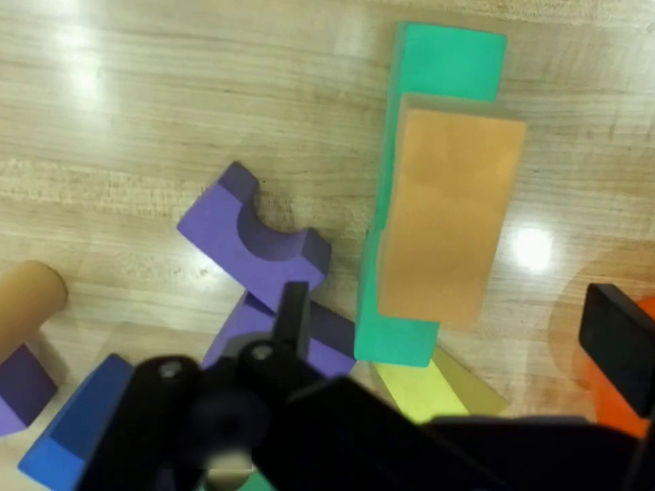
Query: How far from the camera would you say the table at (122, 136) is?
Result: approximately 283 millimeters
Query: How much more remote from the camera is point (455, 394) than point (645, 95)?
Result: approximately 45 millimeters
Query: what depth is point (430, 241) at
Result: approximately 166 millimeters
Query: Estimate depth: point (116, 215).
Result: approximately 305 millimeters
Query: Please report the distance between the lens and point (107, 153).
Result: approximately 288 millimeters
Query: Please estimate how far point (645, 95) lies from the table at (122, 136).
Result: approximately 277 millimeters
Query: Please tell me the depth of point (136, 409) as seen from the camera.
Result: approximately 96 millimeters
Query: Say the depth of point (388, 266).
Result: approximately 172 millimeters
